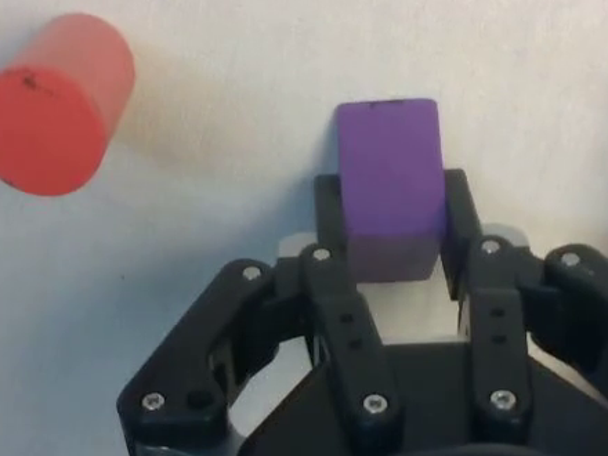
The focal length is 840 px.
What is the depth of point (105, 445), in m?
0.30
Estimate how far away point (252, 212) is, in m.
0.26
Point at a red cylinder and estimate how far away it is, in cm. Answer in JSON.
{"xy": [49, 114], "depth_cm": 18.0}
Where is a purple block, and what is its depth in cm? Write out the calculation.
Pixel: (388, 138)
Endpoints: (387, 101), (398, 280)
Span in pixels = sqrt((398 - 387)^2 + (280 - 101)^2) = 179 px
Physical span: about 5.3 cm
Depth = focal length * physical span / span in pixels = 840 * 5.3 / 179 = 24.9 cm
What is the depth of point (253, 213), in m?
0.26
